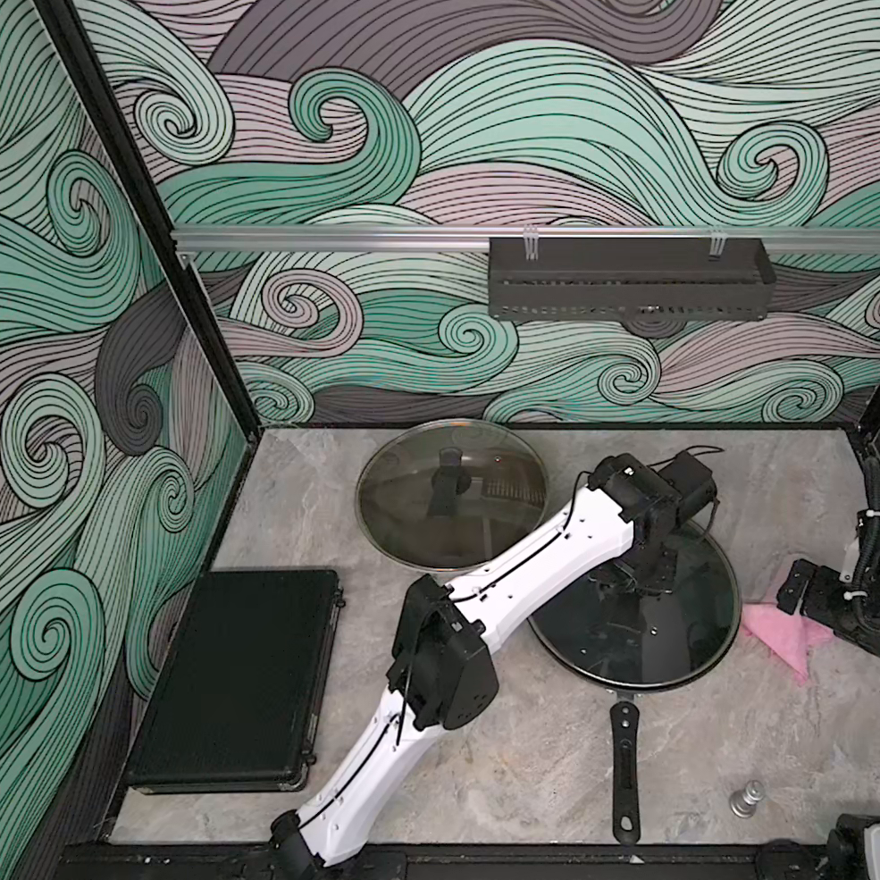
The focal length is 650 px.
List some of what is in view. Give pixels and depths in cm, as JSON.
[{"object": "glass lid of brown pan", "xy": [436, 496], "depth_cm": 91.4}, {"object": "black hard case", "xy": [249, 652], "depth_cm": 88.8}]
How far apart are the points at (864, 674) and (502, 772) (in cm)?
52.6
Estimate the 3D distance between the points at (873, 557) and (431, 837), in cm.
59.7
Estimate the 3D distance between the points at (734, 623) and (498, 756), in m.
0.360
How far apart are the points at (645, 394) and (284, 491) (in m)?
0.682
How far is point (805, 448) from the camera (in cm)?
121.5
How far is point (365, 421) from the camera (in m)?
1.278
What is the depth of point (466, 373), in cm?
117.0
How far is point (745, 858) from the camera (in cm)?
77.8
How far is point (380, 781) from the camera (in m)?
0.613
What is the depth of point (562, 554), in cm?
59.0
